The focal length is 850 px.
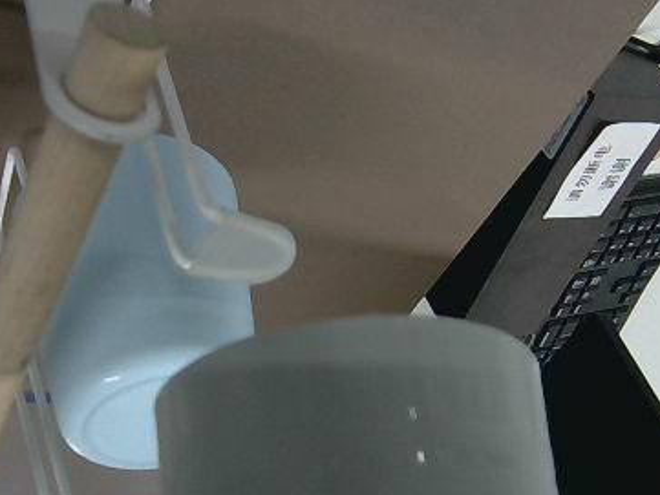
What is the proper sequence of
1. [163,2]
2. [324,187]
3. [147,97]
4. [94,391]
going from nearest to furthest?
[147,97] → [94,391] → [163,2] → [324,187]

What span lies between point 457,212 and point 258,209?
121 millimetres

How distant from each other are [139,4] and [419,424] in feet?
0.768

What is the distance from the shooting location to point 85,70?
0.436ft

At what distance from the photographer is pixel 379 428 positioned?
11.7 centimetres

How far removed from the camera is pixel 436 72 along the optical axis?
39.6cm

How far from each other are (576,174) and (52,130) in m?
0.457

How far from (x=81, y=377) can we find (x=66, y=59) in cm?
10.3

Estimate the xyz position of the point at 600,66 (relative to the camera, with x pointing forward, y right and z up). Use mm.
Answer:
(429, 136, 91)

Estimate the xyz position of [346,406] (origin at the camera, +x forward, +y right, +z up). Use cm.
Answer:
(11.8, 0.2, -2.2)

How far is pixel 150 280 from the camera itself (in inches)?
8.92

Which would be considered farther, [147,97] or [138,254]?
[138,254]

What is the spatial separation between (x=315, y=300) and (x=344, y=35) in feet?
0.583

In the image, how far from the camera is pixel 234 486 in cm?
12.3

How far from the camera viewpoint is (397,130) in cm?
41.4

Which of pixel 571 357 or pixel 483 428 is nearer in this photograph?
pixel 483 428

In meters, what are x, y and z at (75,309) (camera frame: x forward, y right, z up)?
(0.229, -0.070, -0.017)

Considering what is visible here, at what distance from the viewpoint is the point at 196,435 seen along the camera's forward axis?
0.129 meters

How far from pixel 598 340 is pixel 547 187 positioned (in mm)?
103

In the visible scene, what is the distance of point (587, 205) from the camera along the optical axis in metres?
0.578

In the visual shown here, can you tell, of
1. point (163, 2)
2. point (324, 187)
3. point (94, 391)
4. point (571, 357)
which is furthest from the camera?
point (571, 357)

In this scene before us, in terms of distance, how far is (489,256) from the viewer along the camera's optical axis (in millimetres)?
594
